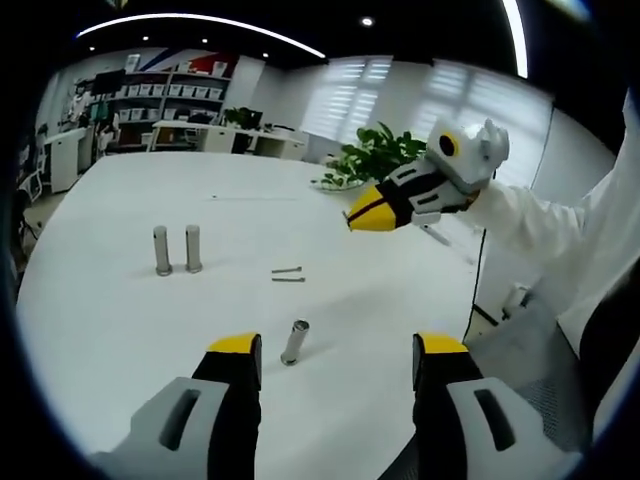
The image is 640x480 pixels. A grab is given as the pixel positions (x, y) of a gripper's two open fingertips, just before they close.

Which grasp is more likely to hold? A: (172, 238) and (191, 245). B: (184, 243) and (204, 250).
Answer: B

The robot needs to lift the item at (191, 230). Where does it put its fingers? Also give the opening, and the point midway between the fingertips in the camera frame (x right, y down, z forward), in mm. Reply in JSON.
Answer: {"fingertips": [[184, 242], [201, 254]], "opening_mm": 37, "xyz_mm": [-186, 5, 236]}

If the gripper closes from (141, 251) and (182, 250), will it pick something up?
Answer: Yes

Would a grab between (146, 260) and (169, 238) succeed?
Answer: Yes

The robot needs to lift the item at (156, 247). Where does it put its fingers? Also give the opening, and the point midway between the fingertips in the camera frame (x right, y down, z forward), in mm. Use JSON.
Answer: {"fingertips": [[150, 260], [171, 240]], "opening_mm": 51, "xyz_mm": [-220, 7, 205]}

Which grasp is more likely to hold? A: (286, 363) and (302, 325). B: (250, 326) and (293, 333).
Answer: A

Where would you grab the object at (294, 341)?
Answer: [[280, 339], [308, 347]]

